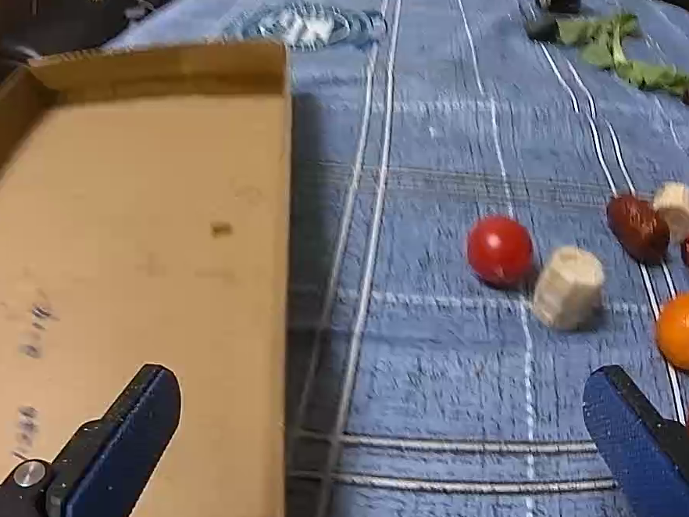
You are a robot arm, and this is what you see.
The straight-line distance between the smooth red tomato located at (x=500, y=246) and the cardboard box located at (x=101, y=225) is 20 cm.
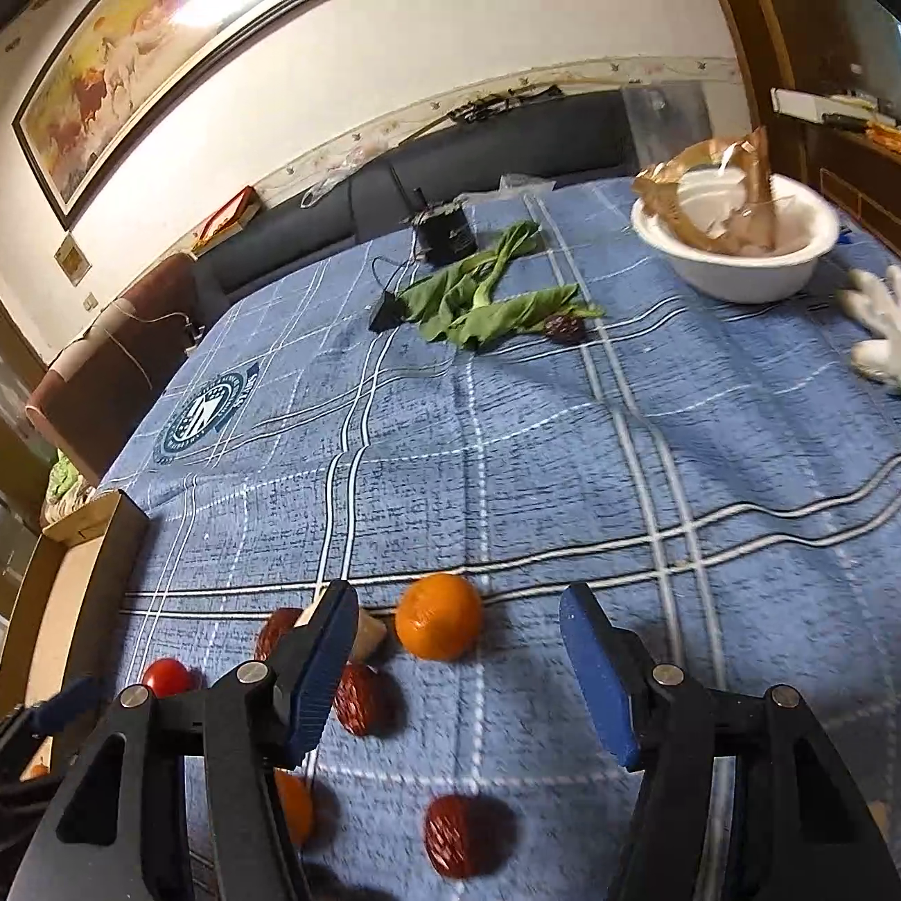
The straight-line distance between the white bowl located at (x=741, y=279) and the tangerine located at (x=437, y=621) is 24 cm.
